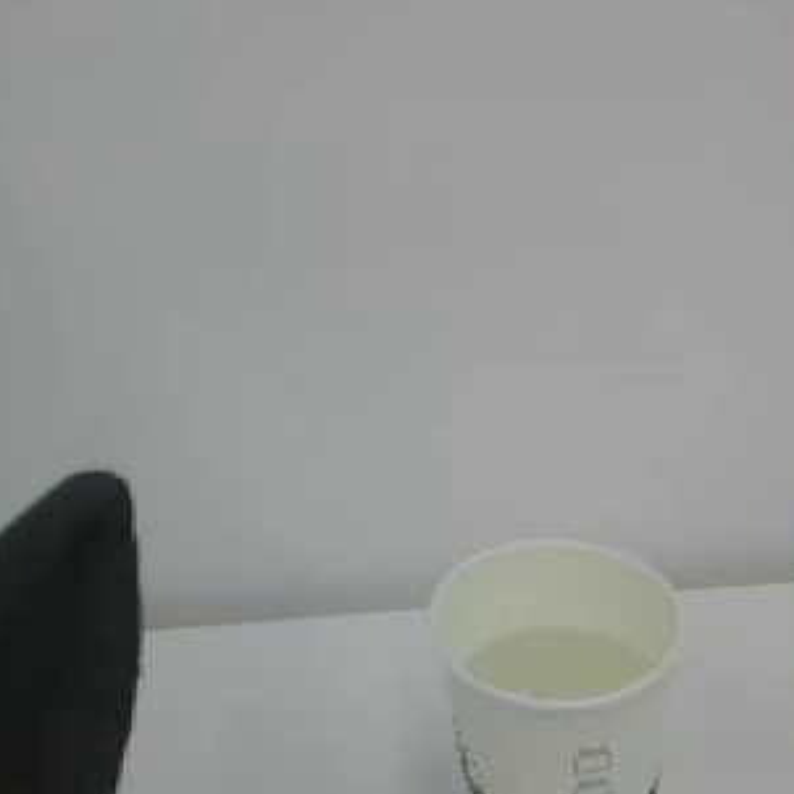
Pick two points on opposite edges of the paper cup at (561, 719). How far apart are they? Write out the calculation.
Real span ≈ 6.7 cm
Edge pixels: (450, 719), (663, 719)
Apparent span = 663 - 450 = 213 px
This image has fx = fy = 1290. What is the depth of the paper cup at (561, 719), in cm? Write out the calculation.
Distance from the camera = focal length * real span / apparent span = 1290 * 6.7 / 213 = 40.6 cm
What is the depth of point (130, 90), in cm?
54.6
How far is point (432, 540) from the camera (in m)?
0.65
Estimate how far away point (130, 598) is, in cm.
11.9
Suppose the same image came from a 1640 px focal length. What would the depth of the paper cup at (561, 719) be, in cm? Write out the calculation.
Distance from the camera = focal length * real span / apparent span = 1640 * 6.7 / 213 = 51.6 cm
